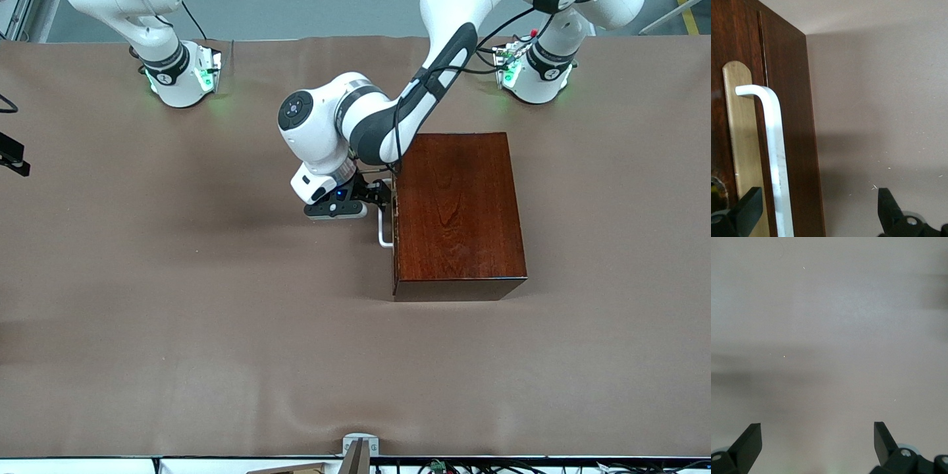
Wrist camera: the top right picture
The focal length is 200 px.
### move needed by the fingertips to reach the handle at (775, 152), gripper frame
Approximately 3.3 cm to the left, 4.1 cm up and 0.9 cm back.

